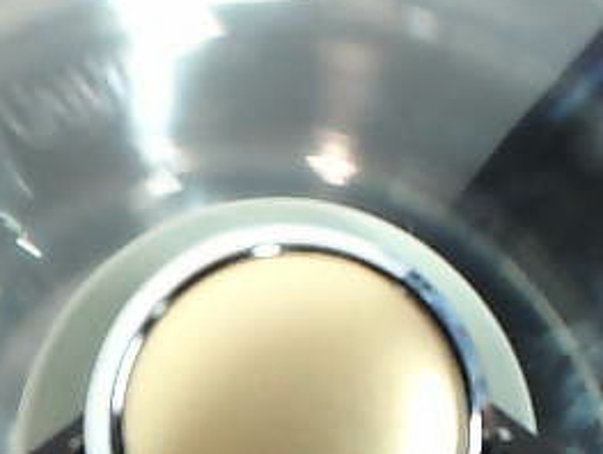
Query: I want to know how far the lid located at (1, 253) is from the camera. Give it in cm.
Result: about 19.4 cm
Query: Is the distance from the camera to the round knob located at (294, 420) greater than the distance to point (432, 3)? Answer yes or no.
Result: no
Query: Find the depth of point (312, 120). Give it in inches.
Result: about 7.8 in
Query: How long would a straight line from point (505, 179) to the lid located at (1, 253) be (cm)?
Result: about 9.7 cm
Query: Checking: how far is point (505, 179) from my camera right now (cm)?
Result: about 20.1 cm
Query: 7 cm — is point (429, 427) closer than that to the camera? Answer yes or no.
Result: no
